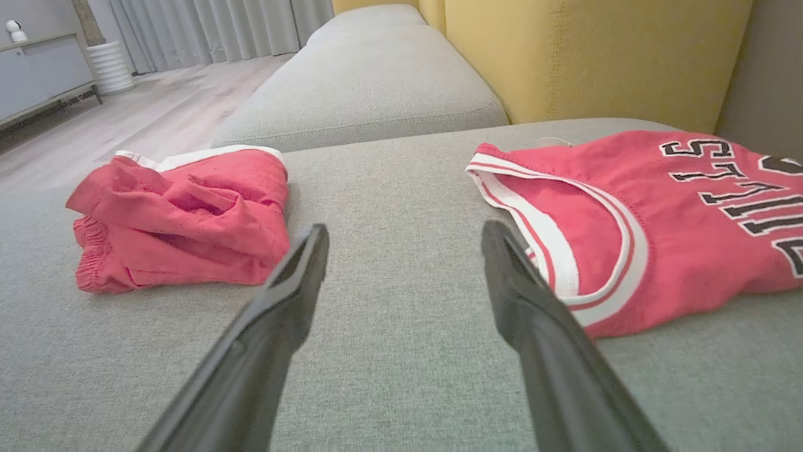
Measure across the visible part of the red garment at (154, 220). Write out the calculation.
True size ~ 15.9 cm
Endpoints: (73, 226), (283, 213)
Size in the image = sqrt((283 - 73)**2 + (226 - 213)**2) = 210 px
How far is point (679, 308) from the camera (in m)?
0.200
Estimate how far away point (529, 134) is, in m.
0.444
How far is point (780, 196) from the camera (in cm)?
24.0
